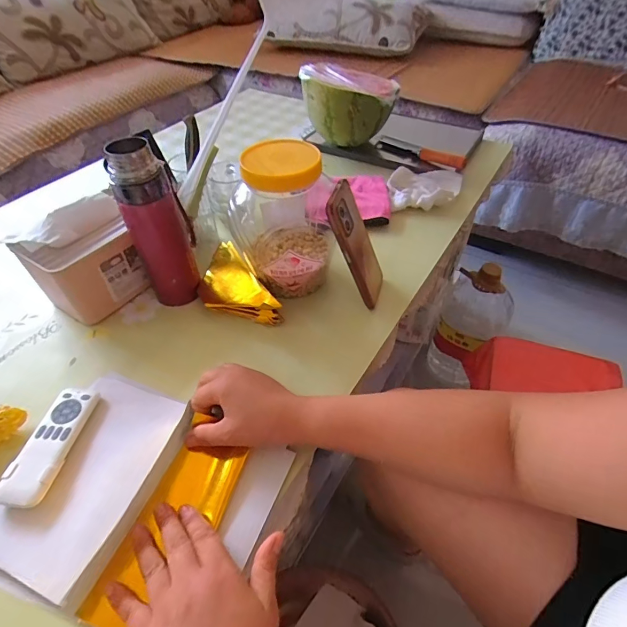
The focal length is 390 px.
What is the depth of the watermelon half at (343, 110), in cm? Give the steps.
Edge pixels: (302, 92), (399, 92)
Physical size across the view ~ 20.1 cm
Size in the image = 399 - 302 = 97 px
Depth = focal length * physical size / size in the image = 390 * 20.1 / 97 = 80.8 cm
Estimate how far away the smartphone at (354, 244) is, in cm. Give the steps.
Edge pixels: (333, 190), (377, 302)
Physical size across the view ~ 15.7 cm
Size in the image = sqrt((377 - 333)**2 + (302 - 190)**2) = 120 px
Depth = focal length * physical size / size in the image = 390 * 15.7 / 120 = 51.0 cm
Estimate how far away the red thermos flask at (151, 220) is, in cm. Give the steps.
Edge pixels: (121, 139), (192, 301)
Physical size across the view ~ 22.5 cm
Size in the image = sqrt((192 - 121)**2 + (301 - 139)**2) = 177 px
Depth = focal length * physical size / size in the image = 390 * 22.5 / 177 = 49.6 cm
